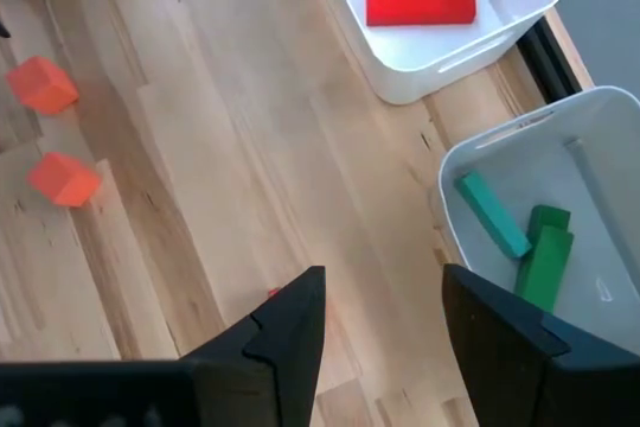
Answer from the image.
If the photo were flipped upside down, which of the green block at (499,223) or the orange-red block at (40,83) would end up nearer the bottom edge?
The orange-red block.
Treating the image as a 2D array with row 0 at the bottom, is the orange-red block at (40,83) in a lower-numbered row than the green block at (499,223)?
No.
Of the green block at (499,223) or the orange-red block at (40,83), which would a right-moving sweep hit last?
The green block.
To centre the green block at (499,223) in the next shot, should the wrist yaw left or right?
Right.
If the goal is to get the orange-red block at (40,83) farther from the photo's vertical midline, should I tap its left or right side?
Right.
